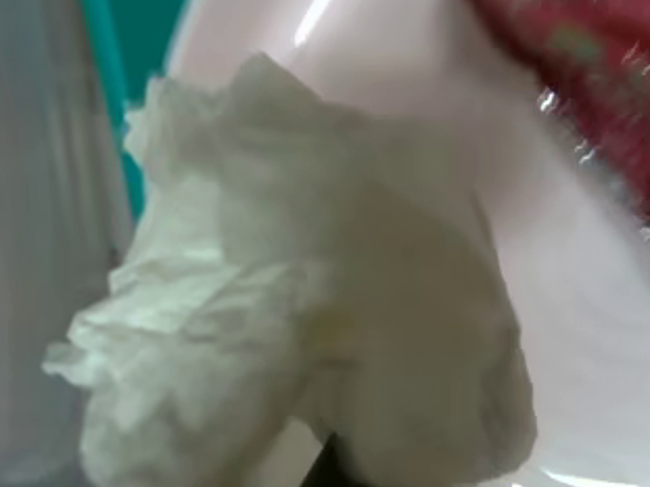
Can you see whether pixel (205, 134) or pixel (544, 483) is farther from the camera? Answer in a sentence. Pixel (544, 483) is the more distant one.
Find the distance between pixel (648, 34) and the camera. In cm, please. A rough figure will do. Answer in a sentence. I'd estimate 10 cm.
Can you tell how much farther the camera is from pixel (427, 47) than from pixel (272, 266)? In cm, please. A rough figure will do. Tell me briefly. 3 cm.
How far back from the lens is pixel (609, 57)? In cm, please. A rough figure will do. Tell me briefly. Roughly 10 cm from the viewpoint.
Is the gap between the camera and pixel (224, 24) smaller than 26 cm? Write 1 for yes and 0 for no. 1
